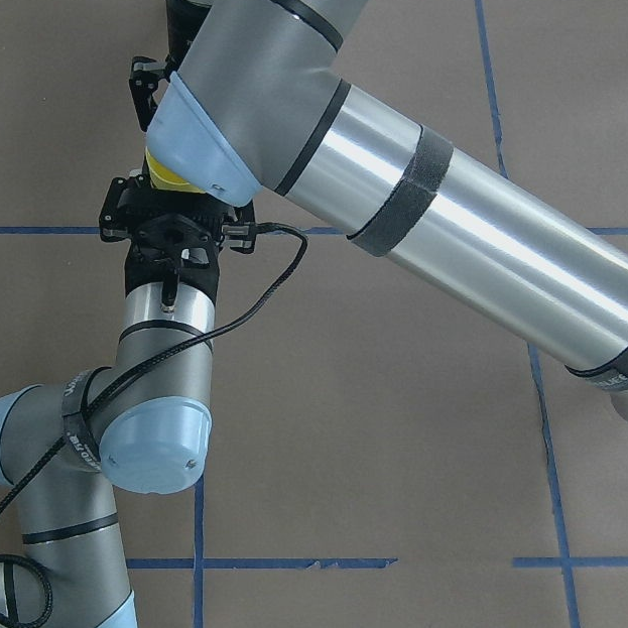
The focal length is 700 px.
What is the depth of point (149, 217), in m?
0.521
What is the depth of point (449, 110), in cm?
96.8
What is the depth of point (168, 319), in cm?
53.7
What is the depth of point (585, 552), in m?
0.764
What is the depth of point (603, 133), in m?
0.953
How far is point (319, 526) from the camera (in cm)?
77.2
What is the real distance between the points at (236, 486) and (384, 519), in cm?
16.6
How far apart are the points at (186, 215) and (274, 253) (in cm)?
37.7
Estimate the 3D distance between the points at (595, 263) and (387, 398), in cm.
44.3
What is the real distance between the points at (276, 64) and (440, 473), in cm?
56.4
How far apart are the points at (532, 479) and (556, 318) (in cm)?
45.5
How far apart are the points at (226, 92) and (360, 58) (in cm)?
68.8
